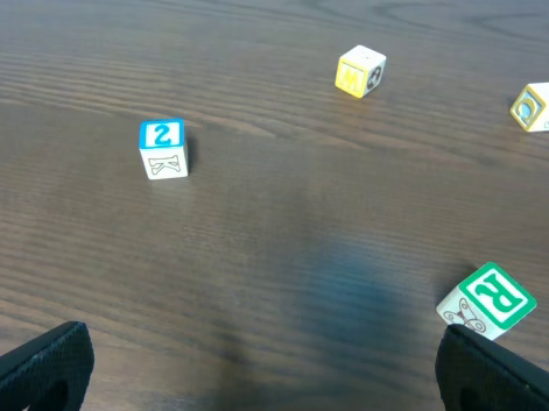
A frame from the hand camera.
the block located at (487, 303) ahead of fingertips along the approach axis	8.0 cm.
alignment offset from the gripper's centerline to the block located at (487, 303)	11.5 cm to the right and 5.4 cm down.
